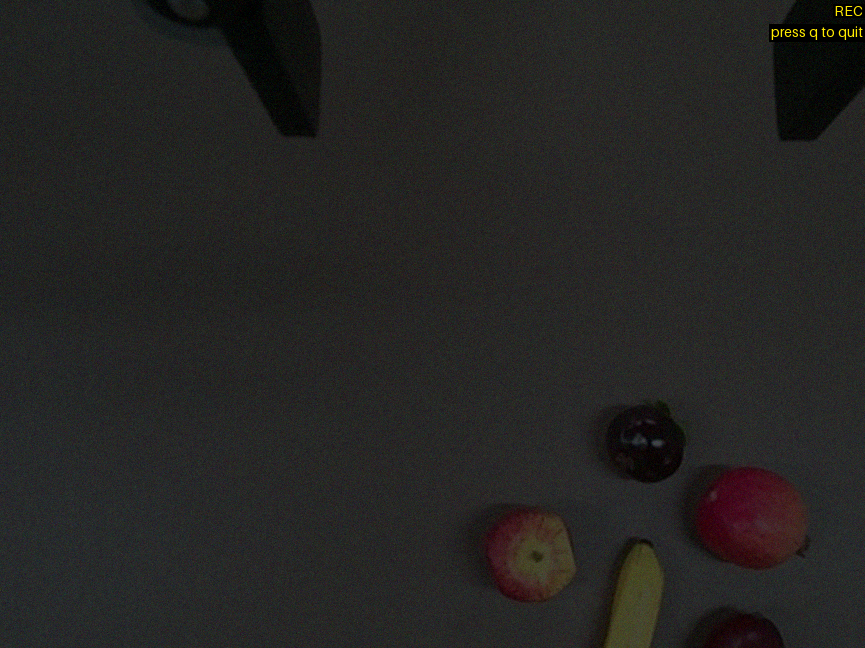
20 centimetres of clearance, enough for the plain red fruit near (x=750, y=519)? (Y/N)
Y
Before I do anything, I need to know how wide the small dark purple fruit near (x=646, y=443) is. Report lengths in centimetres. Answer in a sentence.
The small dark purple fruit near (x=646, y=443) has a width of 5.9 centimetres.
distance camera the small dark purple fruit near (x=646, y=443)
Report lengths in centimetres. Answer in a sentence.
The distance from the camera to the small dark purple fruit near (x=646, y=443) comes out to 58.2 centimetres.
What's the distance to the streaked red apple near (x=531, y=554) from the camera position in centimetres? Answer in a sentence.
Measured from the camera, the streaked red apple near (x=531, y=554) is 55.5 centimetres away.
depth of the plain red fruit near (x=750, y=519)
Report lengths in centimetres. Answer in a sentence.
The plain red fruit near (x=750, y=519) lies at roughly 56.6 centimetres from the camera.
